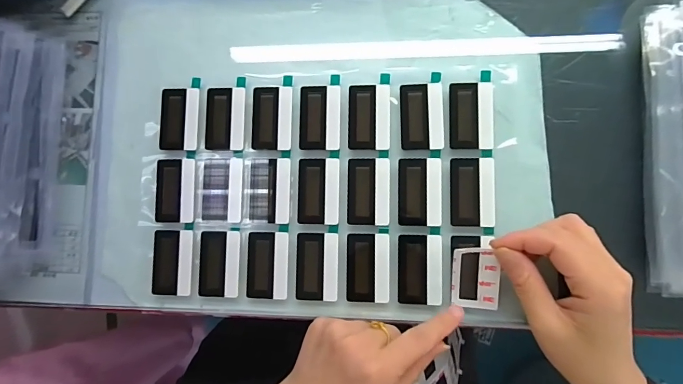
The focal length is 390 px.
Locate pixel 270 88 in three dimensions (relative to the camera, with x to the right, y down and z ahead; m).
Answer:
(-0.061, -0.088, 0.335)

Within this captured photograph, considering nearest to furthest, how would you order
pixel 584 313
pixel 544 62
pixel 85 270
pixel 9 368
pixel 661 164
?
1. pixel 584 313
2. pixel 661 164
3. pixel 544 62
4. pixel 85 270
5. pixel 9 368

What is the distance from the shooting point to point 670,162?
28.1cm

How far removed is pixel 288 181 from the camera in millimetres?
328

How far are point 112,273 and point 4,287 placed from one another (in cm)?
7.9

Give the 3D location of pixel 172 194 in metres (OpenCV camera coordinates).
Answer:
(-0.144, 0.002, 0.335)

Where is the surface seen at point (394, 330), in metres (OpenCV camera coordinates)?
(0.039, 0.101, 0.285)

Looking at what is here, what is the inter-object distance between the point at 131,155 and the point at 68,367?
0.420 m

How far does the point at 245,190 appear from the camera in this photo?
0.328 m

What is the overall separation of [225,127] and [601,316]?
30.4 centimetres

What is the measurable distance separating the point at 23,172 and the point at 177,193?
12.7cm

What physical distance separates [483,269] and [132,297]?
11.57 inches

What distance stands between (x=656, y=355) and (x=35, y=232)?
1.347m

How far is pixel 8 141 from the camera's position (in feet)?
1.040

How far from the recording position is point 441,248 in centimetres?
30.9

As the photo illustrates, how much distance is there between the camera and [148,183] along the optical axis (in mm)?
338

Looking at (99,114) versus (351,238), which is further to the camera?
(99,114)

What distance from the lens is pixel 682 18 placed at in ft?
0.908

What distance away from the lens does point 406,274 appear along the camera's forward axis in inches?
12.20

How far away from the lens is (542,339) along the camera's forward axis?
0.850ft

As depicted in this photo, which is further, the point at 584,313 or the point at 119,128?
the point at 119,128

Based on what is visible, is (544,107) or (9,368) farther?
(9,368)

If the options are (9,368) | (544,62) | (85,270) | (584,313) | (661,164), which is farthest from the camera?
(9,368)
